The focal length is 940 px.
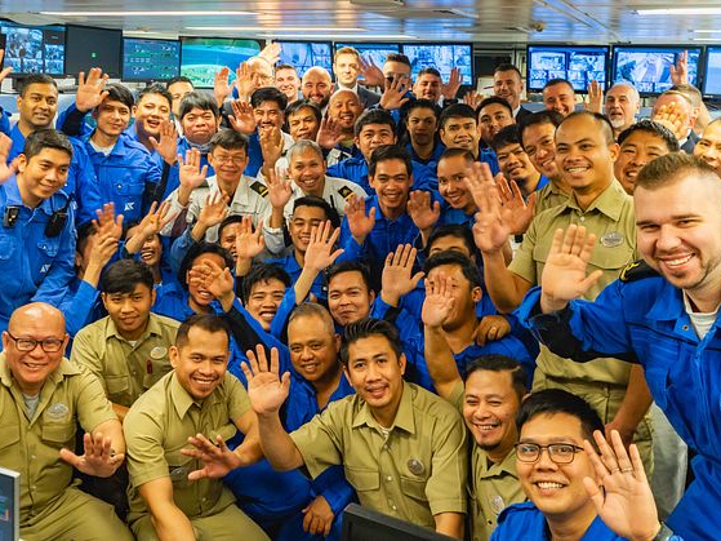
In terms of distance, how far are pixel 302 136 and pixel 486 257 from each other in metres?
2.64

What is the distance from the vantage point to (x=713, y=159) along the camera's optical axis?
3888 millimetres

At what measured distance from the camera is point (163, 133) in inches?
200

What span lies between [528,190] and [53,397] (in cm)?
242

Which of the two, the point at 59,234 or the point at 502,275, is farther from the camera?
the point at 59,234

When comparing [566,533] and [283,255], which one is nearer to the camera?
[566,533]

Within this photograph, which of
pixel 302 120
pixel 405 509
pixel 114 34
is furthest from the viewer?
pixel 114 34

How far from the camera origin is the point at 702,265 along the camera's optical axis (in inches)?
75.9

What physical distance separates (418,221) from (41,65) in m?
4.37

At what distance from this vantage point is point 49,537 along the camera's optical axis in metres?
3.07

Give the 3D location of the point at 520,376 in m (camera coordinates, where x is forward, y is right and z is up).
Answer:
(2.81, 0.47, -0.31)

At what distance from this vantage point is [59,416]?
10.1 feet

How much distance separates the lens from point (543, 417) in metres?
2.32

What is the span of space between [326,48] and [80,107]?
445 cm

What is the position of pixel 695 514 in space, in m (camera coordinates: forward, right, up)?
(2.23, 0.78, -0.57)

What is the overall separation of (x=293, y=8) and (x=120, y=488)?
316 cm

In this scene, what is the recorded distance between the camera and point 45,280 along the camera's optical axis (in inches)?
158

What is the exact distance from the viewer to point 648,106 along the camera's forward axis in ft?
29.4

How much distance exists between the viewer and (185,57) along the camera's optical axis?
28.4ft

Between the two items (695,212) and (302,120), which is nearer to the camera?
(695,212)

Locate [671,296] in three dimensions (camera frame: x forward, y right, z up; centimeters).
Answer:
(212, 69, -6)

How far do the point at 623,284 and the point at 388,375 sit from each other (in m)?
0.92

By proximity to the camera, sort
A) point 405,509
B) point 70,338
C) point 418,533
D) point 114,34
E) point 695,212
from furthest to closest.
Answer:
point 114,34 > point 70,338 > point 405,509 > point 695,212 > point 418,533
